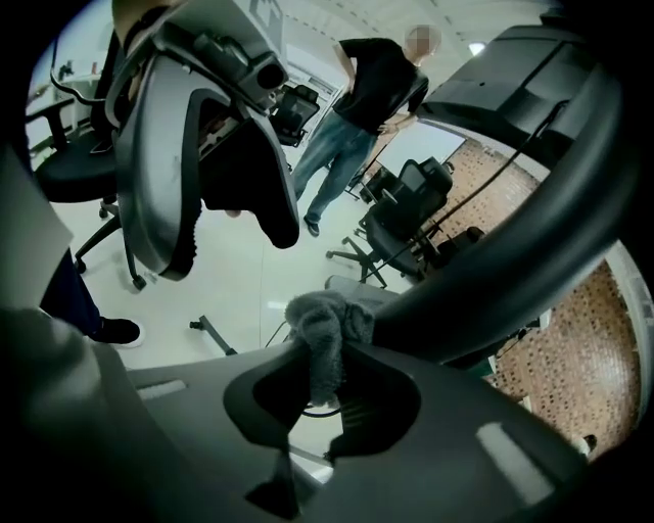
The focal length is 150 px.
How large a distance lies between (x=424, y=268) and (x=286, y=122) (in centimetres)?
292.8

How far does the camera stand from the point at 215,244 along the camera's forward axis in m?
0.813

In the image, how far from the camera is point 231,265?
2.666 feet

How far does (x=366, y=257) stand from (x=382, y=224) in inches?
13.74

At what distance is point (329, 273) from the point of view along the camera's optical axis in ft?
4.072

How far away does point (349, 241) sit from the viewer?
5.213 ft

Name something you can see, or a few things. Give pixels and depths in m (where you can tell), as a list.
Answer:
- grey cloth (324,324): 0.095 m
- pole (491,277)

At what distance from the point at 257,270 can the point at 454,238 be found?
8.458ft

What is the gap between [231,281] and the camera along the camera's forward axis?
2.498ft

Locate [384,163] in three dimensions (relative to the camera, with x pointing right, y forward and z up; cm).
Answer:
(92.4, 218.3, 158.6)

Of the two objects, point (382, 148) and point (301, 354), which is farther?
point (382, 148)

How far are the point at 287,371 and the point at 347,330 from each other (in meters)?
0.047

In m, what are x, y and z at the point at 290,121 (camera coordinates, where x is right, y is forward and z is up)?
(-0.512, 1.670, 1.946)

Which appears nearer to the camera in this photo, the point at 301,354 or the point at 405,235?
the point at 301,354

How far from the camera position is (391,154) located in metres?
2.089

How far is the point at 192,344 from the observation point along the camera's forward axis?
477 mm

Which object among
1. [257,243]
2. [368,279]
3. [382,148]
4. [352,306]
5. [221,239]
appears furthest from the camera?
[382,148]

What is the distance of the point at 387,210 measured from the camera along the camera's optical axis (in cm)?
128.7
